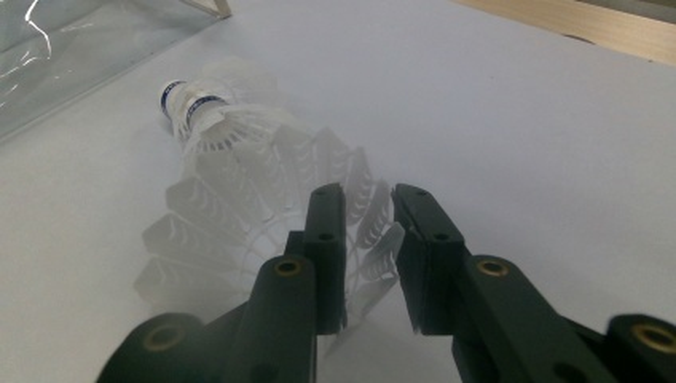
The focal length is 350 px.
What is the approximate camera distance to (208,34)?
0.278 metres

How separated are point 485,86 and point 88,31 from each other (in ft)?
1.047

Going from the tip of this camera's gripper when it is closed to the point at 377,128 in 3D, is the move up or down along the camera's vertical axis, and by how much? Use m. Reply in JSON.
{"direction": "up", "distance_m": 0.044}

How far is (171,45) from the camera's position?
0.271 metres

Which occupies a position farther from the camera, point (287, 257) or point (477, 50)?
point (477, 50)

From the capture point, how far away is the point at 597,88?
0.714 feet

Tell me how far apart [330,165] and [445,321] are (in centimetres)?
8.5

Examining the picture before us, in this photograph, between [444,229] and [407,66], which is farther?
[407,66]

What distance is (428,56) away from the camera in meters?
0.245

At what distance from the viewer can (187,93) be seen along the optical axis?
0.611 ft

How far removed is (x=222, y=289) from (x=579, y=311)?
0.148 m

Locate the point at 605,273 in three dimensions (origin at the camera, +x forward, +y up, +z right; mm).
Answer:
(149, -36, 116)

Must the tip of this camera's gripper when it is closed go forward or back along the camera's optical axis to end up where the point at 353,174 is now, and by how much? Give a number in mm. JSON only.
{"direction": "forward", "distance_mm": 26}

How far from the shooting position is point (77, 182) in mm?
195

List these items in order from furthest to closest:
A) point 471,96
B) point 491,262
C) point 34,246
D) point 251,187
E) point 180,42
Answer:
1. point 180,42
2. point 471,96
3. point 34,246
4. point 251,187
5. point 491,262

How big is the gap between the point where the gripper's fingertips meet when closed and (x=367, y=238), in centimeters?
0.9

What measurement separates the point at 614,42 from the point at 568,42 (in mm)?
63

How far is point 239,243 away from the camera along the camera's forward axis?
0.502ft

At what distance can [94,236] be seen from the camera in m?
0.173

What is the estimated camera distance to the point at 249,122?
0.480 ft

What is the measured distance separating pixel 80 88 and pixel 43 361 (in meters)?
0.187

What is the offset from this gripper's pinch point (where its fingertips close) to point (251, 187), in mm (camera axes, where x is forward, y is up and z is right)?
(36, 8, -46)

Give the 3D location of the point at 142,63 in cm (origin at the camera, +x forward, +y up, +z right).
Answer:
(25.9, 9.6, -14.6)

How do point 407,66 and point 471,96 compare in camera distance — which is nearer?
point 471,96

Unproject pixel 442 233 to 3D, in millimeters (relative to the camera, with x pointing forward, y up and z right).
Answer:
(77, -10, 23)

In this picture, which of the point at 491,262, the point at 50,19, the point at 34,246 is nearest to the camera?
the point at 491,262

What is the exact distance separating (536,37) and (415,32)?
8.8cm
